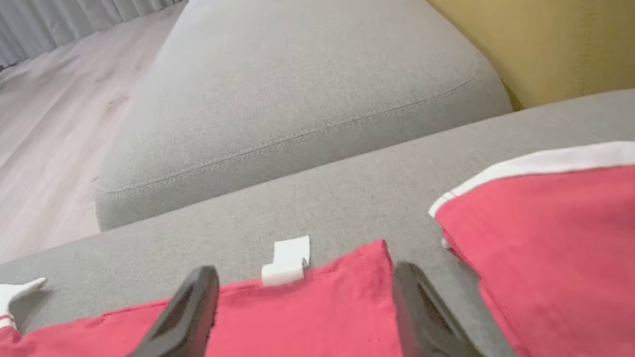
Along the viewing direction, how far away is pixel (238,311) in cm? 24.8 centimetres.
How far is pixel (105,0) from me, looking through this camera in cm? 331.9 centimetres.
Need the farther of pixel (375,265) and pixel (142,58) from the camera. Pixel (142,58).
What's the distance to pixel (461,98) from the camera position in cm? 51.3 centimetres.
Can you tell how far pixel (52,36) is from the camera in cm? 340.7 centimetres.
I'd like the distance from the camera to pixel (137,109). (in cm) 67.7 centimetres.
